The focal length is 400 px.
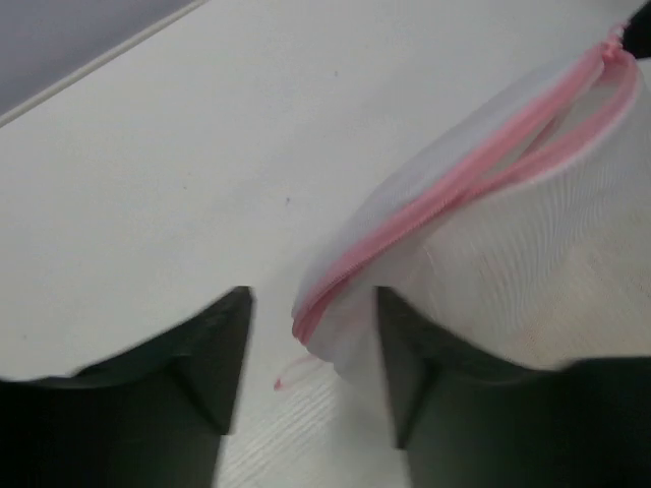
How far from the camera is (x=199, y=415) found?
0.091 metres

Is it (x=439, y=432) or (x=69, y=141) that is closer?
(x=439, y=432)

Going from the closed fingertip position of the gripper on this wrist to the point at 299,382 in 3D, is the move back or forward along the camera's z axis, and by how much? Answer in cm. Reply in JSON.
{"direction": "forward", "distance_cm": 13.8}

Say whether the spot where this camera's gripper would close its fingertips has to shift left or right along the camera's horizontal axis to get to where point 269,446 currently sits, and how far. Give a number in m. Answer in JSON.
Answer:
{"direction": "left", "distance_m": 0.035}

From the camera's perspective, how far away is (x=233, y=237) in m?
0.338

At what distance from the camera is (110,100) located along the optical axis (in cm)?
41.7

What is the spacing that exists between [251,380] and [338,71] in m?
0.296

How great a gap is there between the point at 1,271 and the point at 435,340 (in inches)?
16.40

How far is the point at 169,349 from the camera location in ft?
0.286

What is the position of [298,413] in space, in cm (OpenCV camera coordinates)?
(-2.1, 11.6, 28.0)

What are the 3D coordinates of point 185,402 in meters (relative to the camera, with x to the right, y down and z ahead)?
(-0.030, 0.032, 0.082)

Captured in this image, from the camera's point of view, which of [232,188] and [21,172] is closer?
[232,188]

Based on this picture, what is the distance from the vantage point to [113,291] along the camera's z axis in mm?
335

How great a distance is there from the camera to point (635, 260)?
0.938ft

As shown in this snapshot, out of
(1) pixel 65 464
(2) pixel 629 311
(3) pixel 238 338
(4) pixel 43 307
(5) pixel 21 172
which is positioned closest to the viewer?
(1) pixel 65 464

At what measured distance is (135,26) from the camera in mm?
446

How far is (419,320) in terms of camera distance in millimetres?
105

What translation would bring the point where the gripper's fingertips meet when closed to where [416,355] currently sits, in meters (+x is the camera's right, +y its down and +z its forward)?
(0.024, 0.006, -0.066)

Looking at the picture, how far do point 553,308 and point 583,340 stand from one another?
27mm

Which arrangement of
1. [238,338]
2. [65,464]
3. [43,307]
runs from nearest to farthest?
1. [65,464]
2. [238,338]
3. [43,307]

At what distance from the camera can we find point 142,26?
17.70 inches

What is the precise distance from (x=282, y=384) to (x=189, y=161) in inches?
8.79

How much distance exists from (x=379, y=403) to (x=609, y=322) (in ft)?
0.555

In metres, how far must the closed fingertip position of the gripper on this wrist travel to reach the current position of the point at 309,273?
0.164

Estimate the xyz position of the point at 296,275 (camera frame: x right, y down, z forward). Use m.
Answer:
(-0.025, 0.020, 0.318)

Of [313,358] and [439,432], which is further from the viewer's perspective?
[313,358]

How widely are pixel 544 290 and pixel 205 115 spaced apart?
339 mm
